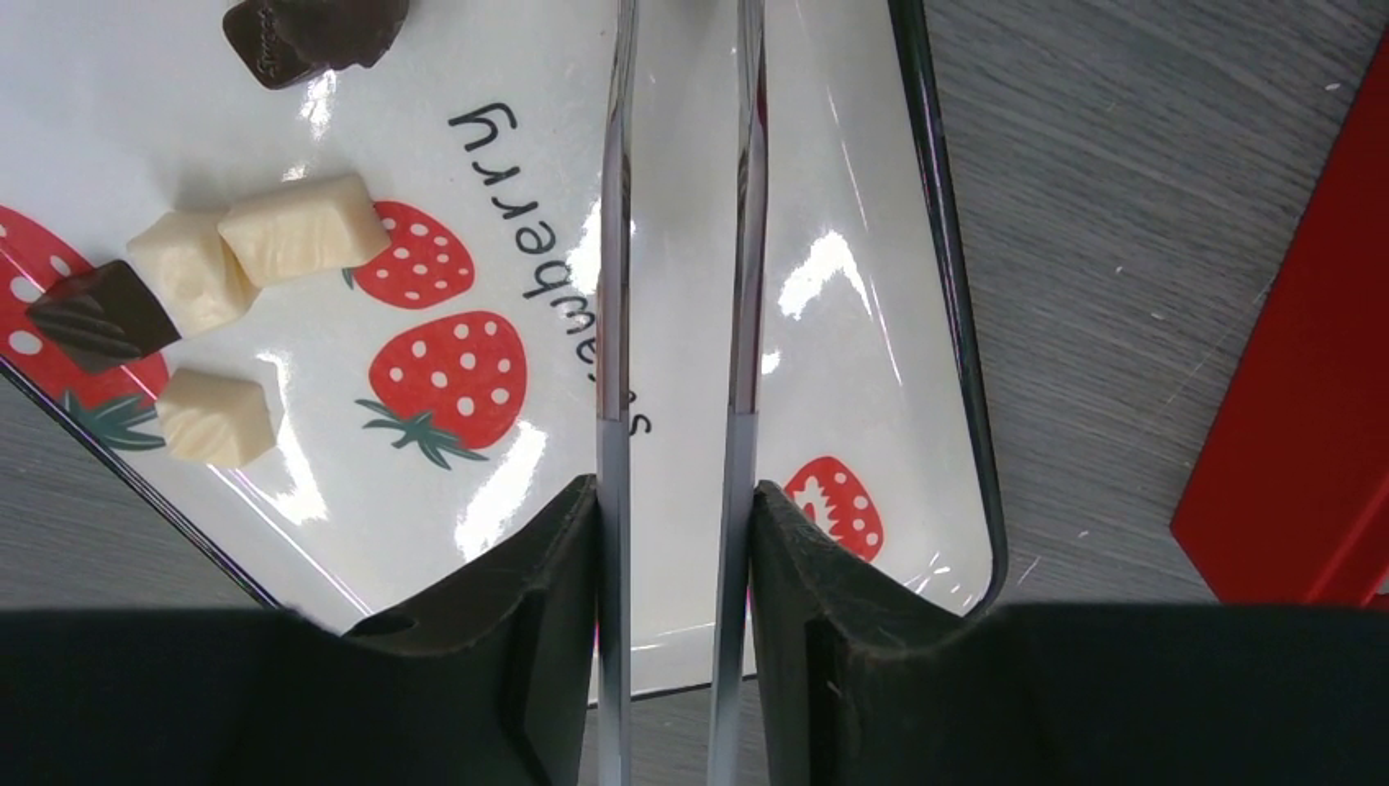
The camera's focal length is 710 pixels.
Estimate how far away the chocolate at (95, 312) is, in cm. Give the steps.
Real size ≈ 2.7 cm
Edge pixels: (72, 277), (129, 363)
Apparent size = √((129 − 72)² + (363 − 277)²) = 103 px
Distance from the camera = focal length × real size ÷ apparent size = 710 × 2.7 ÷ 103 = 18.6 cm
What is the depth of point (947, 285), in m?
0.181
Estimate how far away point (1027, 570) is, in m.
0.270
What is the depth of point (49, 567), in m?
0.284
